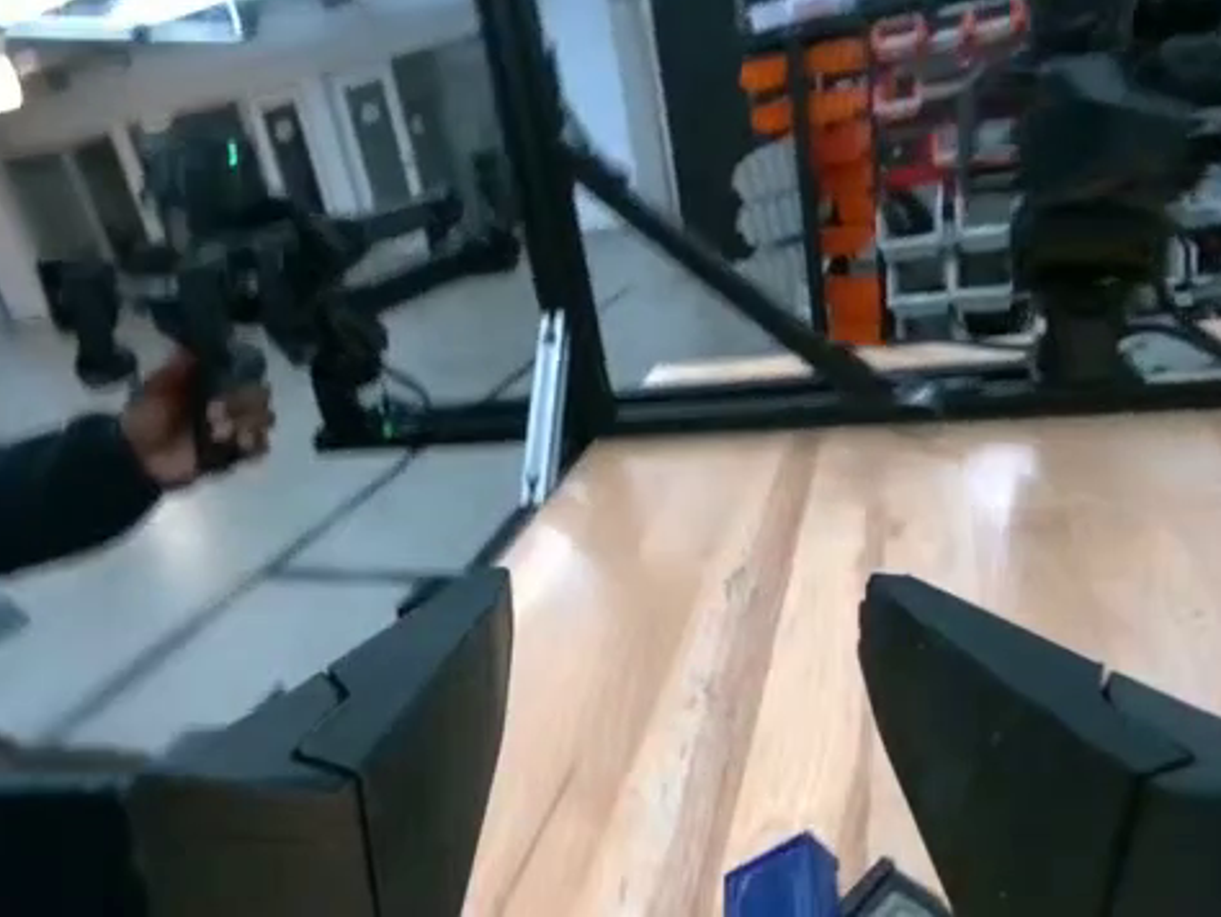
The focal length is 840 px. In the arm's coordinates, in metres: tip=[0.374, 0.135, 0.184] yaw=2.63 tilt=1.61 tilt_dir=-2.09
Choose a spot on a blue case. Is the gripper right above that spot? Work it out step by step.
Blue case: at (799, 864)
Going straight down, the gripper lands: below the image
Offset right in the image: about 0.021 m
Offset up in the image: about 0.104 m
Image right, in the arm's axes = (cos(yaw), sin(yaw)) = (cos(2.63), sin(2.63)) = (-0.872, 0.490)
Image up, in the arm's axes = (-sin(yaw), cos(yaw)) = (-0.490, -0.872)
Move = offset right * image right + offset up * image up = 0.021 * (-0.872, 0.490) + 0.104 * (-0.490, -0.872) = (-0.069, -0.080) m
Goal = tip + move = (0.374, 0.135) + (-0.069, -0.080) = (0.305, 0.055) m
Distance to move = sqrt((-0.069)^2 + (-0.080)^2) = 0.106 m
Lined up (within 0.02 m)? 0.106 >= 0.02, so no
